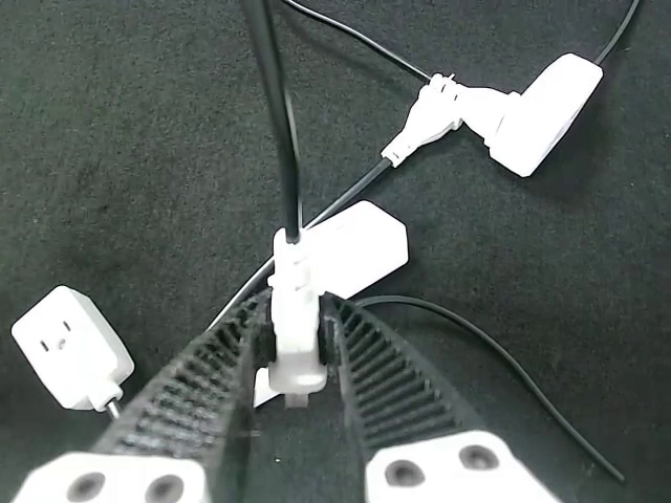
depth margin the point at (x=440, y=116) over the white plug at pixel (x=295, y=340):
0.08 meters.
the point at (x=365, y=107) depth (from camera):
0.23 meters.
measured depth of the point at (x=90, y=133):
0.25 meters.
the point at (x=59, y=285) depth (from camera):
0.22 meters.
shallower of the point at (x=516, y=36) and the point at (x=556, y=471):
The point at (x=556, y=471).
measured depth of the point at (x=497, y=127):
0.20 meters.
